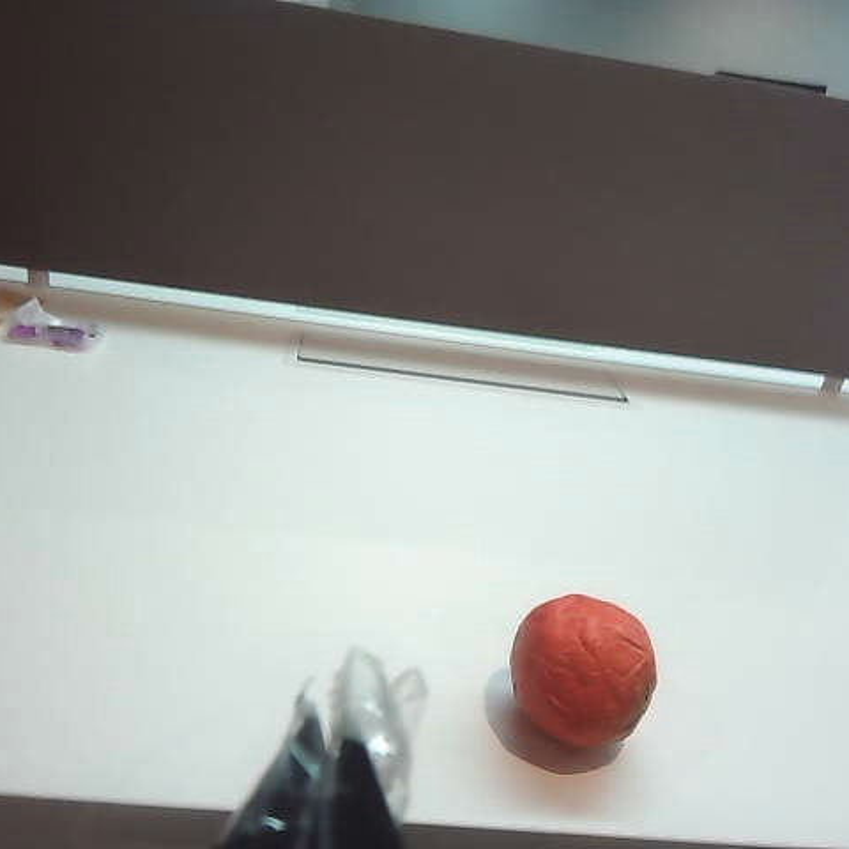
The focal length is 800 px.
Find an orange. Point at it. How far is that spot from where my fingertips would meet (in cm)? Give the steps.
Where the fingertips would meet: at (325, 748), depth ≈ 9.5 cm
Orange: at (584, 658), depth ≈ 38.8 cm
Ahead = object depth − fingertip depth = 38.8 − 9.5 = 29.3 cm
Right of the fingertips ≈ 9.6 cm
Down from the fingertips ≈ 7.4 cm
Total distance = √(ahead² + right² + down²) = √(29.3² + 9.6² + 7.4²) = 31.7 cm
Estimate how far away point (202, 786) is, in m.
0.362
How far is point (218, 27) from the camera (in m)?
0.802
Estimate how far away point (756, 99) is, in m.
0.875
